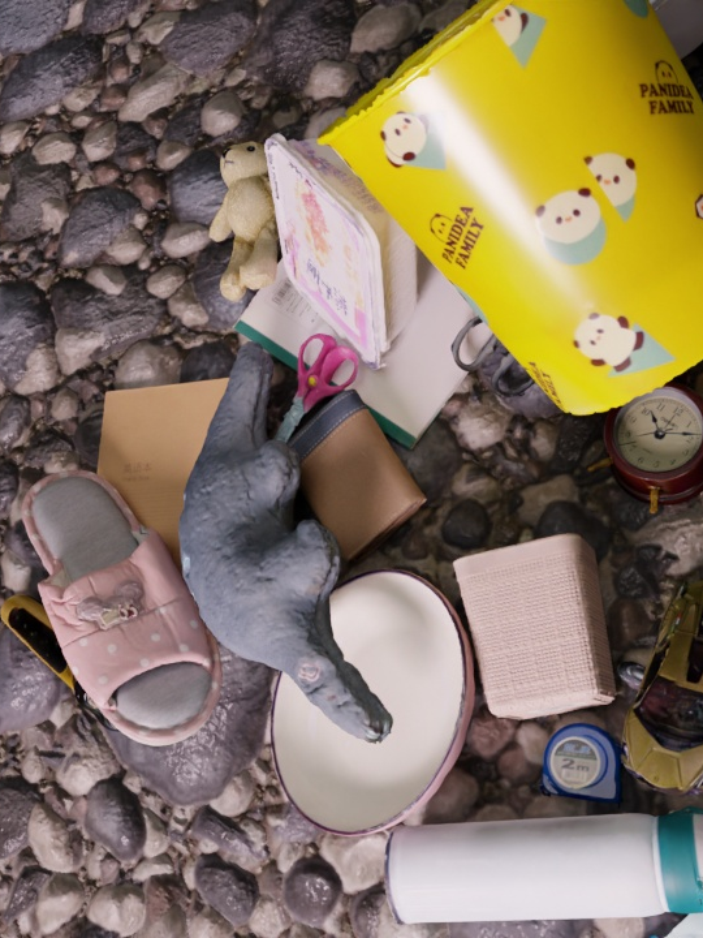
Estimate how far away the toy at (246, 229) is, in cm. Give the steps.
Edge pixels: (233, 145), (250, 290)
Physical size ~ 12.7 cm
Size in pixels = sqrt((250 - 233)**2 + (290 - 145)**2) = 146 px
Focal length ~ 1190 px
Distance from the camera = focal length * physical size / size in pixels = 1190 * 12.7 / 146 = 103.5 cm
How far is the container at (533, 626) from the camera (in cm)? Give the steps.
Edge pixels: (519, 544), (557, 715)
Physical size ~ 12.3 cm
Size in pixels = sqrt((557 - 519)**2 + (715 - 544)**2) = 175 px
Distance from the camera = focal length * physical size / size in pixels = 1190 * 12.3 / 175 = 83.6 cm
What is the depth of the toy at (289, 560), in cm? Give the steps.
Edge pixels: (239, 350), (380, 740)
Physical size ~ 31.6 cm
Size in pixels = sqrt((380 - 239)**2 + (740 - 350)**2) = 415 px
Distance from the camera = focal length * physical size / size in pixels = 1190 * 31.6 / 415 = 90.6 cm
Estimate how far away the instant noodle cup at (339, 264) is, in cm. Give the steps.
Edge pixels: (264, 151), (408, 322)
Physical size ~ 17.3 cm
Size in pixels = sqrt((408 - 264)**2 + (322 - 151)**2) = 224 px
Distance from the camera = focal length * physical size / size in pixels = 1190 * 17.3 / 224 = 91.9 cm
